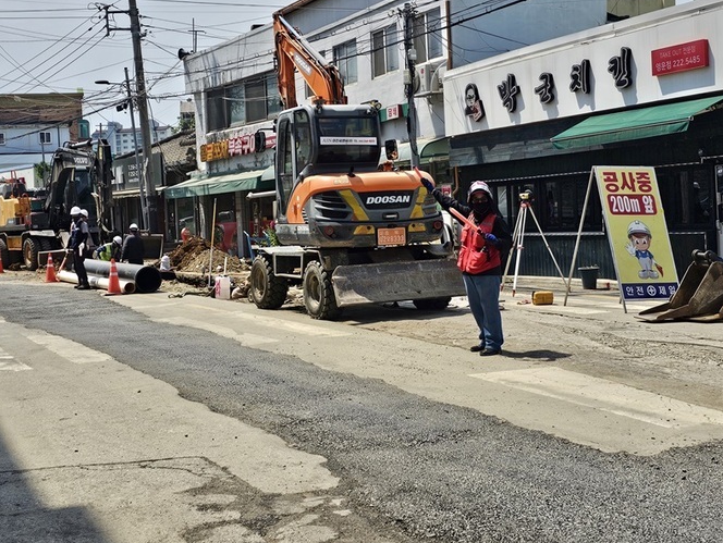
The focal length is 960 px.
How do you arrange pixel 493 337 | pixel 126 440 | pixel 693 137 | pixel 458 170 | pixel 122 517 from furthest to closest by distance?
pixel 458 170 → pixel 693 137 → pixel 493 337 → pixel 126 440 → pixel 122 517

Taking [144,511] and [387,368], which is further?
[387,368]

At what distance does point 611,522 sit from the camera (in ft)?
16.7

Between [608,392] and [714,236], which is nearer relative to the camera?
[608,392]

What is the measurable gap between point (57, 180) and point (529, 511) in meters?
27.5

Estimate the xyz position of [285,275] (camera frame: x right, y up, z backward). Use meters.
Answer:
(-1.27, -0.07, -16.12)

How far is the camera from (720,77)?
16782 millimetres

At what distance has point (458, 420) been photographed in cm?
752

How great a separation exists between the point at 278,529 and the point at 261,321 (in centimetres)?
957

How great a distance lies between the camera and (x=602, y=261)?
66.6 ft

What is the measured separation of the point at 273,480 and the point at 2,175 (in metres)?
59.2

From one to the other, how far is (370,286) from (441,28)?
11.5m

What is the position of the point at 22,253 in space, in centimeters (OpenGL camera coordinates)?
(-1161, 63, -3250)

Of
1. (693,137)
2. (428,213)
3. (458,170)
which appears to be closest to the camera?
(428,213)

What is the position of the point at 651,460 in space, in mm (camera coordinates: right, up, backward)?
(1852, -1210, -6290)

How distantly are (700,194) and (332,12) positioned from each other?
48.7 ft

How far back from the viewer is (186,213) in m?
40.2

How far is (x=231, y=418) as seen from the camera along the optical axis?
25.7ft

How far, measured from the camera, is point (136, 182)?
4398 centimetres

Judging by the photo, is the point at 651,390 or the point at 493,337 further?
the point at 493,337

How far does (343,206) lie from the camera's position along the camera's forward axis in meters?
14.5

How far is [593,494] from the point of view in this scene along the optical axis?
5.57 metres

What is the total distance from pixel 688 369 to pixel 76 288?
16.5 meters
